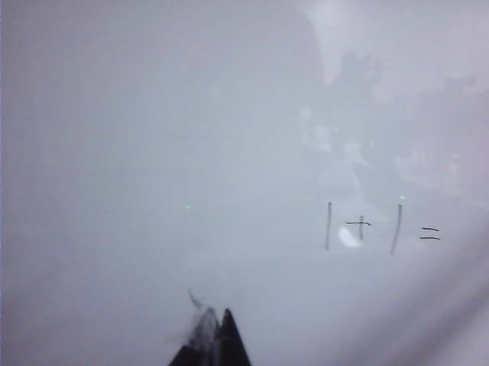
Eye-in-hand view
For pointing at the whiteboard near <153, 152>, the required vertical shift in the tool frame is down.
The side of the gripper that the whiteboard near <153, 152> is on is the left.
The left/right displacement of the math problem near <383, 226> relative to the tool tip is 18.0 cm to the right.
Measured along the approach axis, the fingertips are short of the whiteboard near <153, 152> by 29.9 cm.
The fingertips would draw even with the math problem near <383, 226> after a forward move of 30.9 cm.
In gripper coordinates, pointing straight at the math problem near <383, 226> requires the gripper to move down.
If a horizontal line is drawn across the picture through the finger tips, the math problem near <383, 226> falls above it.
